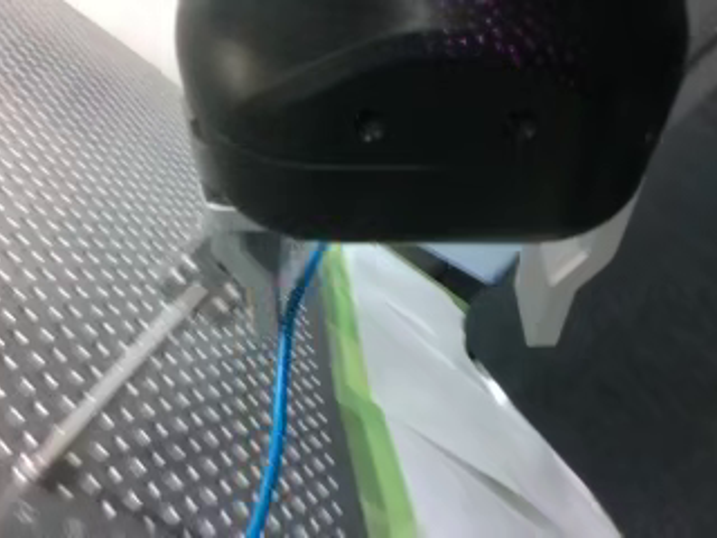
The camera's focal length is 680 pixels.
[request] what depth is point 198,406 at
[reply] Approximately 15.0 inches.
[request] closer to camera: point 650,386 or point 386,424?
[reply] Point 386,424.
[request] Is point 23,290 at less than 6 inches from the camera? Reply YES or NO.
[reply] NO.
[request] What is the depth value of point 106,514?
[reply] Approximately 11.2 inches.
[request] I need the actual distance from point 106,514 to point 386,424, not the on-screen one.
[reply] Approximately 10.9 inches.
